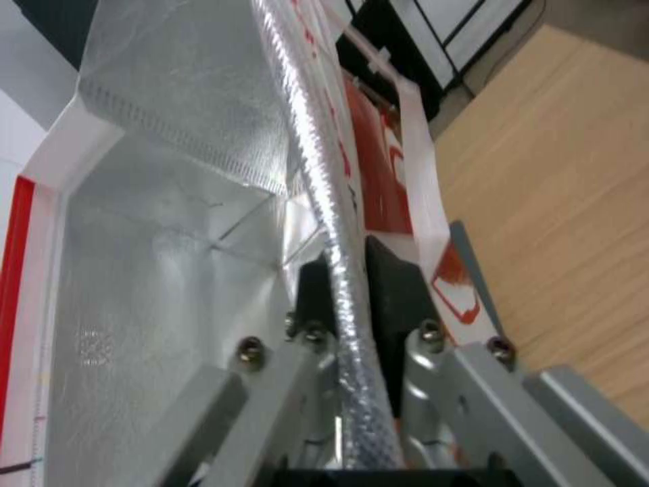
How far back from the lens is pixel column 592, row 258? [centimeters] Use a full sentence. Measured from the camera, pixel column 592, row 258 is 30.5 centimeters away.
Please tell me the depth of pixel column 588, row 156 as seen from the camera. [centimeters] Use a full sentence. Pixel column 588, row 156 sits 36.6 centimeters from the camera.
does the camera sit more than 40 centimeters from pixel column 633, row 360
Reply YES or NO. NO
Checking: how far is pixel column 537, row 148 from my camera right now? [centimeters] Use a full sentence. Pixel column 537, row 148 has a depth from the camera of 43.6 centimeters.
